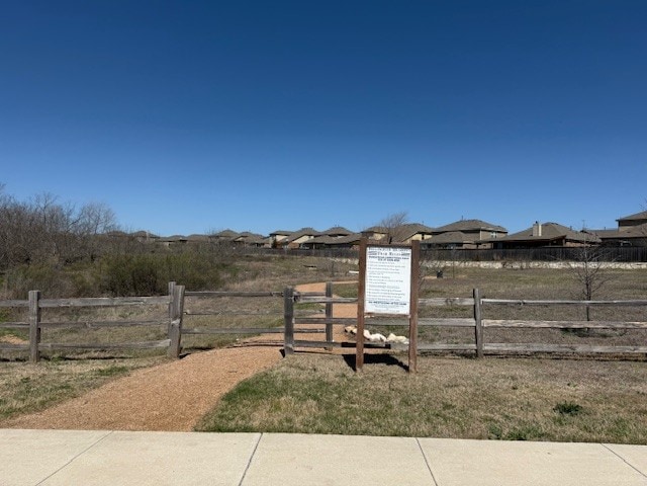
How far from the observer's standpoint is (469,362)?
9336 mm

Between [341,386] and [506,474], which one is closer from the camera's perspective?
[506,474]

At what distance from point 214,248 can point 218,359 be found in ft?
136

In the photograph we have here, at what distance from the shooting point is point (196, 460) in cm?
471

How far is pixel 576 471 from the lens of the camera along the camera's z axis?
14.9ft

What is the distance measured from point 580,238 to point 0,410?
269 ft

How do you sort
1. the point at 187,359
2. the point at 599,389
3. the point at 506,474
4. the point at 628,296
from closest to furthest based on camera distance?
the point at 506,474, the point at 599,389, the point at 187,359, the point at 628,296

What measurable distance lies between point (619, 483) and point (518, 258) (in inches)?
2324

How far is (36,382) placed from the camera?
26.7 feet

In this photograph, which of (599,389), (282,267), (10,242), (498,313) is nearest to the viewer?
(599,389)

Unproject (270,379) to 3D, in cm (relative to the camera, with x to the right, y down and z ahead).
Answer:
(-79, 201, 765)

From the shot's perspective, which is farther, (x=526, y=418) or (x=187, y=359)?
(x=187, y=359)

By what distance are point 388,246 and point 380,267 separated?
1.24ft

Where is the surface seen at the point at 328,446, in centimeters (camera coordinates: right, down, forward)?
(4, 200, 509)

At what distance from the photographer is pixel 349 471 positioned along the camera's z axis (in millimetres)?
4492

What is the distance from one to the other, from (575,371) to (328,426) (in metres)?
5.17

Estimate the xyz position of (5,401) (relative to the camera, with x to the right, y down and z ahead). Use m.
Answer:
(-4.21, 2.10, 6.85)

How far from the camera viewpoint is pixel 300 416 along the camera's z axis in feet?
19.7

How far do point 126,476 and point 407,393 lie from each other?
3888mm

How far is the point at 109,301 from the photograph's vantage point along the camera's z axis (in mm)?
10195

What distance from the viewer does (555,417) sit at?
6059 mm

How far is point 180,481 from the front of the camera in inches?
168

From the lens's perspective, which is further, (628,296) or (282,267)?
(282,267)
